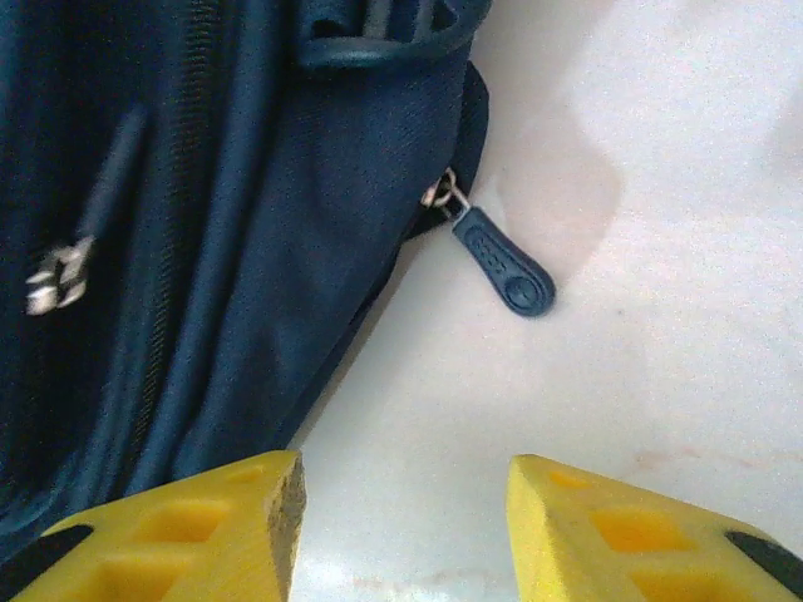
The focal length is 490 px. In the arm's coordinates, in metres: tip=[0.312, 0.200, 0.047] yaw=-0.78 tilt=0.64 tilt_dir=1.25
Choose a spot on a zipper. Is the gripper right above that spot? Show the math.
Zipper: at (522, 282)
Going straight down, the gripper lands at: (451, 442)
Offset right in the picture ≈ 0.020 m
Offset up in the picture ≈ 0.041 m
Picture right, in the arm's axes = (cos(yaw), sin(yaw)) = (cos(-0.78), sin(-0.78)) = (0.711, -0.703)
Picture up, in the arm's axes = (-sin(yaw), cos(yaw)) = (0.703, 0.711)
Move = offset right × picture right + offset up × picture up = 0.020 × (0.711, -0.703) + 0.041 × (0.703, 0.711) = (0.043, 0.015) m
Goal = tip + move = (0.312, 0.200) + (0.043, 0.015) = (0.355, 0.215) m
Length of the move = √(0.043² + 0.015²) = 0.046 m
Lined up (within 0.02 m)? 0.046 ≥ 0.02, so no
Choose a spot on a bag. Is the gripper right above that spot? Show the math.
Bag: at (218, 166)
Going straight down, the gripper lands at: (451, 442)
Offset right in the picture ≈ -0.038 m
Offset up in the picture ≈ 0.062 m
Picture right, in the arm's axes = (cos(yaw), sin(yaw)) = (cos(-0.78), sin(-0.78)) = (0.711, -0.703)
Picture up, in the arm's axes = (-sin(yaw), cos(yaw)) = (0.703, 0.711)
Move = offset right × picture right + offset up × picture up = -0.038 × (0.711, -0.703) + 0.062 × (0.703, 0.711) = (0.017, 0.071) m
Goal = tip + move = (0.312, 0.200) + (0.017, 0.071) = (0.329, 0.271) m
Length of the move = √(0.017² + 0.071²) = 0.073 m
Lined up (within 0.02 m)? 0.073 ≥ 0.02, so no
